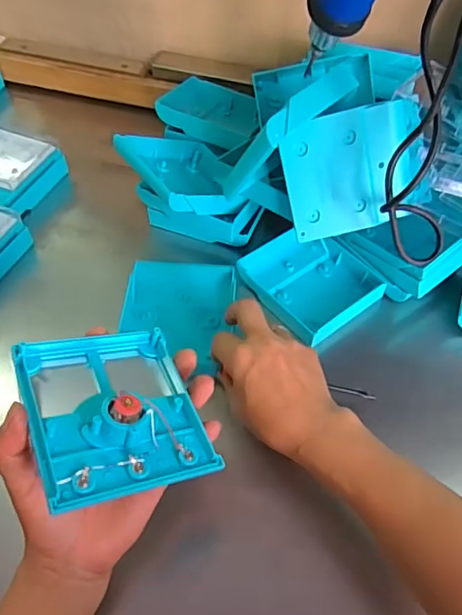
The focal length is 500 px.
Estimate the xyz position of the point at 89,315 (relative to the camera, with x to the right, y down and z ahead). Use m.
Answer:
(-0.141, 0.012, 0.510)

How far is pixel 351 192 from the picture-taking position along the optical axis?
458 mm

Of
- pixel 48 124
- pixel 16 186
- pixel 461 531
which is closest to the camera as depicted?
pixel 461 531

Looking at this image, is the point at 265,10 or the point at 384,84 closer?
the point at 384,84

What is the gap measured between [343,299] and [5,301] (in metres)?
0.340

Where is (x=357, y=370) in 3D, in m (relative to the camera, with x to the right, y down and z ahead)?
(0.119, 0.061, 0.459)

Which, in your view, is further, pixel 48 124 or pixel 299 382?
pixel 48 124

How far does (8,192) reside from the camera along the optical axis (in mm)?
555

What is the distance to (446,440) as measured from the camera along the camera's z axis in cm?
41.4

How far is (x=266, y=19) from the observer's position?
63.2cm

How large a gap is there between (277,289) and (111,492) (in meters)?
0.292

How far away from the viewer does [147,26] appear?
0.681 meters

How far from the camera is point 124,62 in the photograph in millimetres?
702

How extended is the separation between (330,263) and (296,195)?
0.326 feet

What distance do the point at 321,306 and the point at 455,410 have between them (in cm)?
16.0

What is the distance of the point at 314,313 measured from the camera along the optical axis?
1.640 ft

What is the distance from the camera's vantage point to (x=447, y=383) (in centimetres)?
45.0

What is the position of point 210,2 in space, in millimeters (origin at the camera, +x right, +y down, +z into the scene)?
(-23, -360, 639)

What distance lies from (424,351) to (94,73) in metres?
0.535

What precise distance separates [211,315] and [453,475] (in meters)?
0.258

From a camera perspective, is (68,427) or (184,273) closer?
(68,427)

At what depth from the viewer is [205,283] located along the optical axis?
1.656ft

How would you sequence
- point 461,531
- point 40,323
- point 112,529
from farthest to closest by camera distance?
point 40,323
point 112,529
point 461,531
